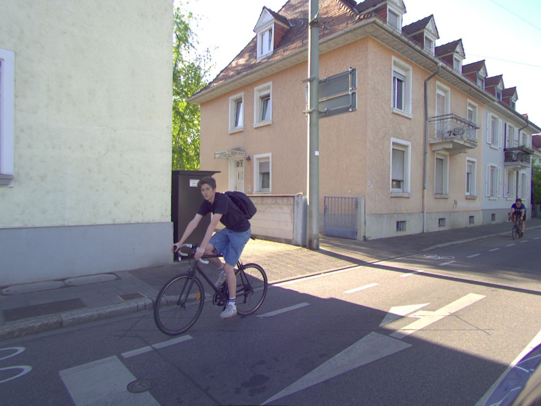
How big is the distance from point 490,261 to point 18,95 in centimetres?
1076

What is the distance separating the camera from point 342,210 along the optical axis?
12848 mm

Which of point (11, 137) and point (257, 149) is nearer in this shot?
point (11, 137)

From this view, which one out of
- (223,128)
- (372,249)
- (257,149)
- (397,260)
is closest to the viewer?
(397,260)

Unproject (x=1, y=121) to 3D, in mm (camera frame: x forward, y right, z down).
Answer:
(5155, -4290, -1246)

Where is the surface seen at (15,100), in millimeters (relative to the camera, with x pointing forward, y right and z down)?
(5240, -4137, -1599)

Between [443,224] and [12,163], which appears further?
[443,224]

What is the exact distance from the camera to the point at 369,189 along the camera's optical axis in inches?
486

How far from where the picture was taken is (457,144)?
16853 mm

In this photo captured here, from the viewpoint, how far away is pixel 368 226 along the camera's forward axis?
1230 cm

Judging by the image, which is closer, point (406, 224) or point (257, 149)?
point (406, 224)

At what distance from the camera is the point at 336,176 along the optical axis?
13.3 m

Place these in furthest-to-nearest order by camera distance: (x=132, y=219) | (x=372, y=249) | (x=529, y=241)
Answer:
(x=529, y=241)
(x=372, y=249)
(x=132, y=219)

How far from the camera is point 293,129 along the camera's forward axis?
586 inches

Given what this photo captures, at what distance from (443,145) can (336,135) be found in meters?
5.90

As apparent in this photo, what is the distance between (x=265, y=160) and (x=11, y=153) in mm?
12110

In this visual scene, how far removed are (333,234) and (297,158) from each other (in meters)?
3.74

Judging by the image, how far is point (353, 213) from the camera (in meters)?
12.6

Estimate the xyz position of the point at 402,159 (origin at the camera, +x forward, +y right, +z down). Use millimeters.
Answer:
(14419, 5574, -1754)

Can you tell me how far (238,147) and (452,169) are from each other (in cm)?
1098

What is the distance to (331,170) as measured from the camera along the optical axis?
13.4 meters

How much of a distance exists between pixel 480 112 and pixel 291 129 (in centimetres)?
1271

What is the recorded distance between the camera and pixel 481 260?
9005 millimetres
